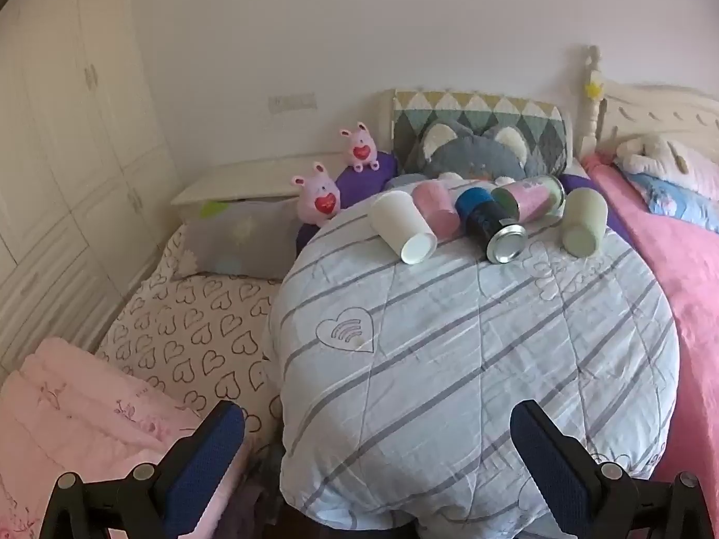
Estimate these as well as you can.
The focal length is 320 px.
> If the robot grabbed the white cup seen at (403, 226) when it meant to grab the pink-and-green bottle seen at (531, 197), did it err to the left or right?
left
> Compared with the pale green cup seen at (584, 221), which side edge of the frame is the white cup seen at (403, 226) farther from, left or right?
right
